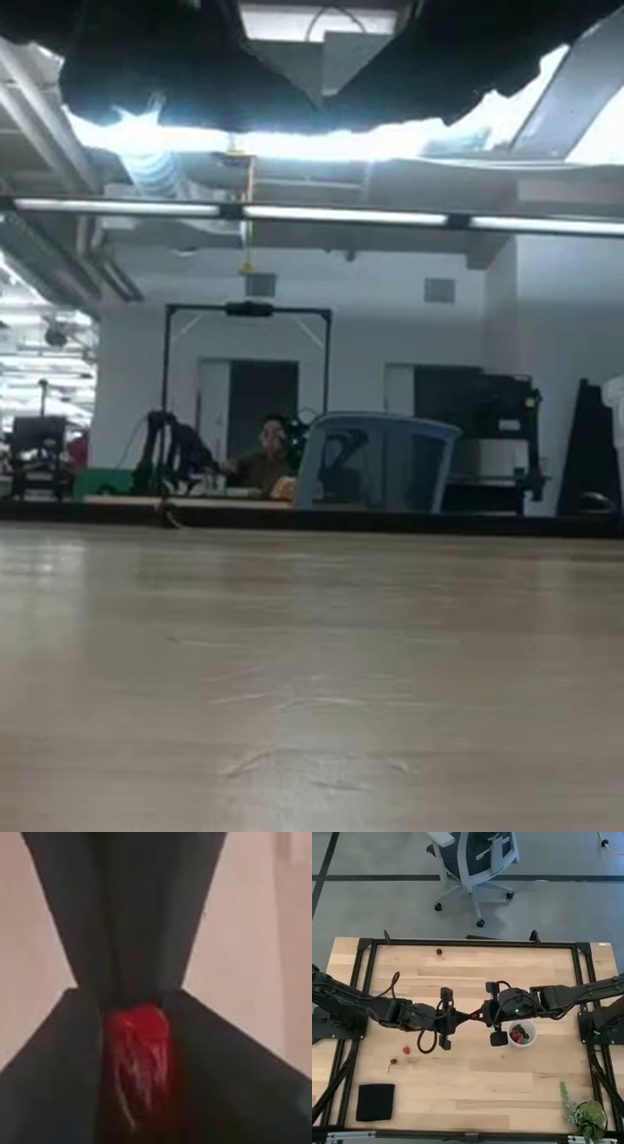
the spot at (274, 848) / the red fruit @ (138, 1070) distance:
37.7 centimeters
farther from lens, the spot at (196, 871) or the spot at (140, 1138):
the spot at (196, 871)
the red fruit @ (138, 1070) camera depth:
9.0 centimeters
